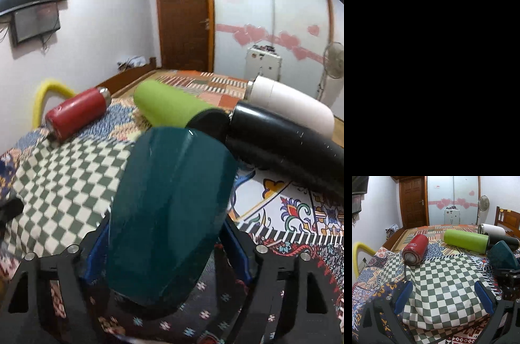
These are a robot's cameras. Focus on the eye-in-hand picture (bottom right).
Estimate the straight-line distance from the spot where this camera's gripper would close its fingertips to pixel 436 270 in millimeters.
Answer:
76

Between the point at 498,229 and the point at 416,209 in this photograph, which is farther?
the point at 416,209

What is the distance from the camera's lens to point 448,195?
157.2cm

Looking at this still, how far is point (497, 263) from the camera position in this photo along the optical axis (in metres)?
0.145

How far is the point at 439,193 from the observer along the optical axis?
1519 mm

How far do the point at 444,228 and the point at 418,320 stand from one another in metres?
1.194

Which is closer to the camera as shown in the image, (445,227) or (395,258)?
(395,258)

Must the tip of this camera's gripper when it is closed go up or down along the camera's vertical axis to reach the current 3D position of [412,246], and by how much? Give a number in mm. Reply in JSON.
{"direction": "up", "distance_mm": 70}

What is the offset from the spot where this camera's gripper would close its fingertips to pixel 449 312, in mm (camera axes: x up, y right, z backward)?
(-55, 9, 18)

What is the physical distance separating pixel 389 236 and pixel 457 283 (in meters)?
1.883

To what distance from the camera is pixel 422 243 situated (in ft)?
0.778

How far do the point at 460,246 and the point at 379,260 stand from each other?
51.7 centimetres

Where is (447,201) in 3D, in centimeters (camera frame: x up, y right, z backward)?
(154.9, 27.4, -168.8)

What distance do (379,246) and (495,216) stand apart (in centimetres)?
257.3

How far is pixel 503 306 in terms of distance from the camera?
4.5 cm

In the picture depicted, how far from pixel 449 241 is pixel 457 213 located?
1.674 m

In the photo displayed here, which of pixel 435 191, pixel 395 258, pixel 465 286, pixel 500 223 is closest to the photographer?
pixel 465 286

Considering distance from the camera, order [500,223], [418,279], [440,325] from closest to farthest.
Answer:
[440,325] → [418,279] → [500,223]

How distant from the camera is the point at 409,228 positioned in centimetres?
261.5

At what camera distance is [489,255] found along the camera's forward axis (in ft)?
0.521

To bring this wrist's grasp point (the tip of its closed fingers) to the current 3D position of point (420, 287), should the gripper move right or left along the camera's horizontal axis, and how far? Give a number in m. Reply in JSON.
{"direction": "left", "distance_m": 0.048}

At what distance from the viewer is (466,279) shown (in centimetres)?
16.8

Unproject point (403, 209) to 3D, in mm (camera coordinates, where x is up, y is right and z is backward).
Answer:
(1728, -1166, -2153)

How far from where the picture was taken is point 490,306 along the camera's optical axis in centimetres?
5.7

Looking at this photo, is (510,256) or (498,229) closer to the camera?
(510,256)

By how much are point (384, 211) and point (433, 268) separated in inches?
81.46

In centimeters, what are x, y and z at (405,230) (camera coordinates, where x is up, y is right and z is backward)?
(50.2, -54.0, -122.4)
